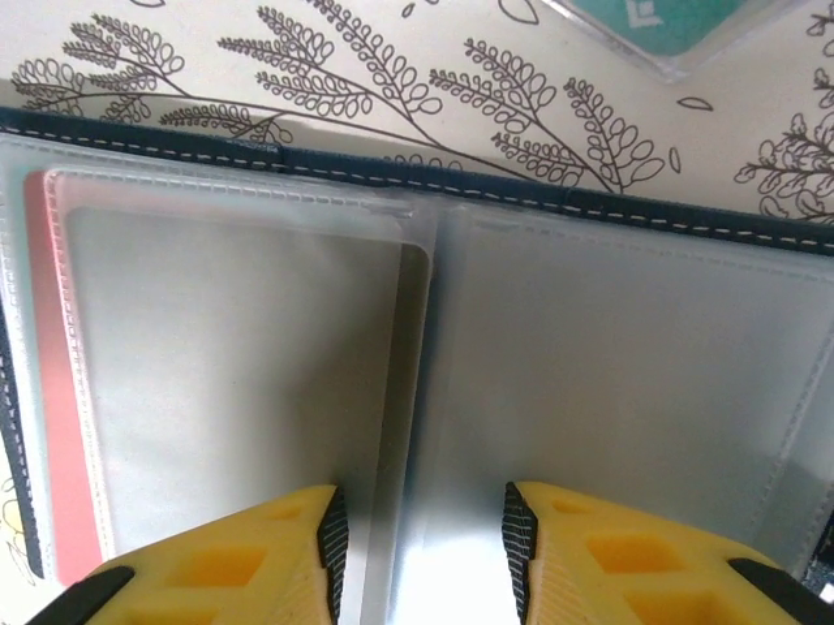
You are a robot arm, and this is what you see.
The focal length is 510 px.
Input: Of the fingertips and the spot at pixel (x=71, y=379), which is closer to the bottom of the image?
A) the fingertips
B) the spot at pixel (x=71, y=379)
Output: A) the fingertips
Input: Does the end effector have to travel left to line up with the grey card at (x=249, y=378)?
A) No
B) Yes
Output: B) Yes
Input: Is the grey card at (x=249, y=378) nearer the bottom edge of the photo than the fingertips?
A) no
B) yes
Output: A) no
